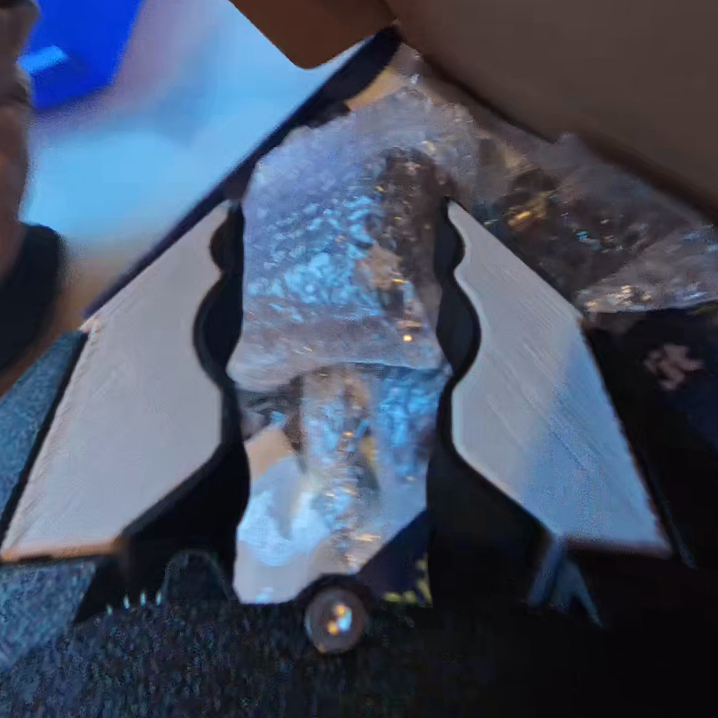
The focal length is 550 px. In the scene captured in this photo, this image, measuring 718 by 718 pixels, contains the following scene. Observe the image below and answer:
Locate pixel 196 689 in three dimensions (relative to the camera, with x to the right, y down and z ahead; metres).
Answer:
(-0.014, 0.027, 0.052)

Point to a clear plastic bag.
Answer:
(326, 279)

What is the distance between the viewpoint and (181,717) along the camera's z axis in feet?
0.168

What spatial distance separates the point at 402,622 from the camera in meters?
0.057

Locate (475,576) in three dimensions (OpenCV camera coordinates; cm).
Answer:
(1.2, 2.2, 6.4)

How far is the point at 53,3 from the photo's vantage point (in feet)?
1.297

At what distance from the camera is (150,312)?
95 mm

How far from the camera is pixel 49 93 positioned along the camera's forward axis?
467mm

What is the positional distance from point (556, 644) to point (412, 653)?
0.013 m

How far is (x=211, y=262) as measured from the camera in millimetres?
106

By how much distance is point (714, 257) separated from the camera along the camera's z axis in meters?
0.153

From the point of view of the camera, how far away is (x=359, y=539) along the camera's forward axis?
197 millimetres
